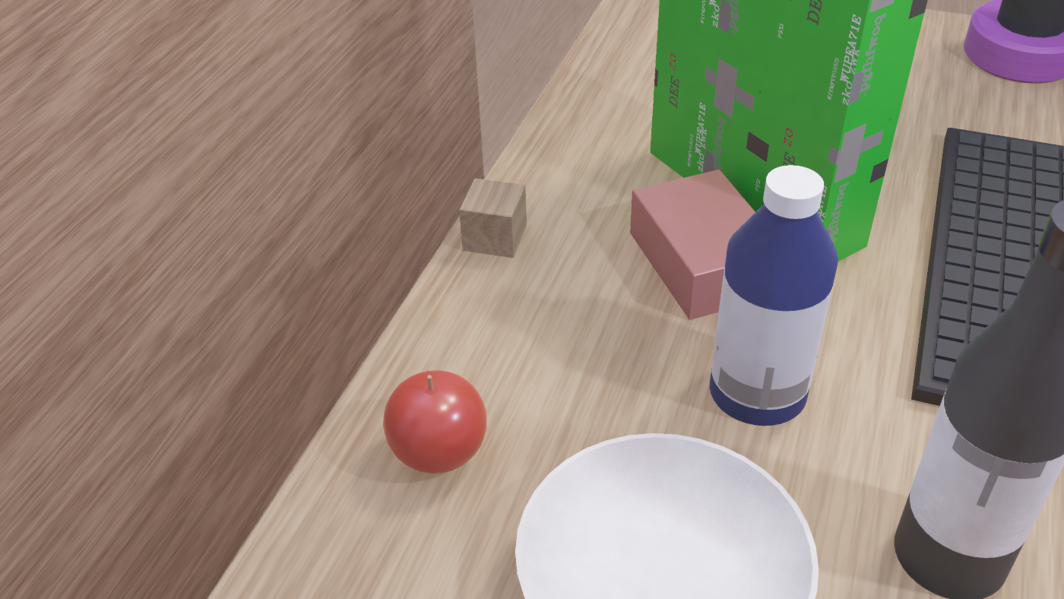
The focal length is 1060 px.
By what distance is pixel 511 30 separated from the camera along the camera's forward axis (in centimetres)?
236.0

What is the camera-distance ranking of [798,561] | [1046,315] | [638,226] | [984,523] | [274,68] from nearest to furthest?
[1046,315]
[984,523]
[798,561]
[638,226]
[274,68]

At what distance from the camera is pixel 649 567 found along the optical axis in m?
0.57

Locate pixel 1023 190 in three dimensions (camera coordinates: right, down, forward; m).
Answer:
(0.365, -0.081, 0.789)

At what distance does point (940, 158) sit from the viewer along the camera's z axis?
85.0cm

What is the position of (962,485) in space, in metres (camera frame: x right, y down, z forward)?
(0.205, 0.089, 0.507)

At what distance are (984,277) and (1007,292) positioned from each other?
0.058 feet

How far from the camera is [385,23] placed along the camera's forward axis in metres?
1.02

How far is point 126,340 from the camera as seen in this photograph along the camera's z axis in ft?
2.46

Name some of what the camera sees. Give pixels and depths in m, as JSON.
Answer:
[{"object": "bottle", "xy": [774, 302], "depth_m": 0.582}]

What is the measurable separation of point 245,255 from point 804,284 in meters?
0.49

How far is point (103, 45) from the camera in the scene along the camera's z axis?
2.178 ft

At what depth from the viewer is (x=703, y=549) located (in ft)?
1.91

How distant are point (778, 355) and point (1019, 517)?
153 mm

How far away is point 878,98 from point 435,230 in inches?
26.86

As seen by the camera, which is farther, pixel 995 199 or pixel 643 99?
pixel 643 99

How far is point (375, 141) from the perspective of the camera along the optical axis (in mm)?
1058

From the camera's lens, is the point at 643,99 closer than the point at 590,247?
No
